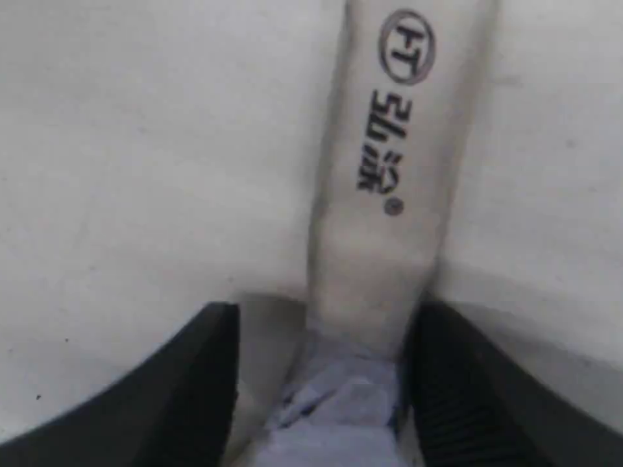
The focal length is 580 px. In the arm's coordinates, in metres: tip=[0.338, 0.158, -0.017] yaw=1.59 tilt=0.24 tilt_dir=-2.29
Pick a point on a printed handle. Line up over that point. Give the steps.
Printed handle: pixel (383, 163)
Spot straight below the gripper: (330, 346)
Offset right in the image ~ 0.010 m
Offset up in the image ~ 0.039 m
Image right, in the arm's axes = (cos(yaw), sin(yaw)) = (cos(1.59), sin(1.59)) = (-0.019, 1.000)
Image up, in the arm's axes = (-sin(yaw), cos(yaw)) = (-1.000, -0.019)
Move = offset right * image right + offset up * image up = 0.010 * (-0.019, 1.000) + 0.039 * (-1.000, -0.019) = (-0.039, 0.009) m
Target = tip + move = (0.338, 0.158) + (-0.039, 0.009) = (0.299, 0.167) m
Length of the move = sqrt((-0.039)**2 + 0.009**2) = 0.040 m
Lined up before moving (within 0.02 m)? 0.040 >= 0.02, so no
